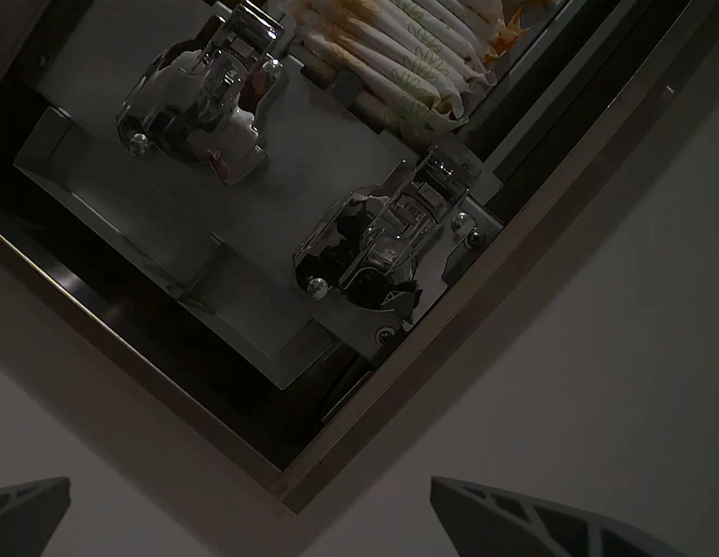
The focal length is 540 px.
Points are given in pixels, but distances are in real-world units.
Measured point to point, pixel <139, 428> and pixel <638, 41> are thirty-eight centimetres apart.
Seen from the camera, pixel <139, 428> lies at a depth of thirty-four centimetres.
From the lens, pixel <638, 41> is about twenty-nine centimetres away.
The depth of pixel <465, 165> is thirty centimetres.
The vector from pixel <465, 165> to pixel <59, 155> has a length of twenty-three centimetres.
